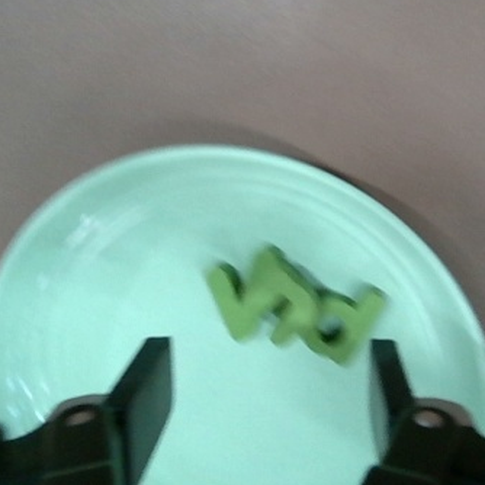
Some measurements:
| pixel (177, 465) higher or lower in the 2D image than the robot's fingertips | Lower. |
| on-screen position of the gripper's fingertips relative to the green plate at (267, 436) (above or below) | Above. |
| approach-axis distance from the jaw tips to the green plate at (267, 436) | 2.5 inches. |
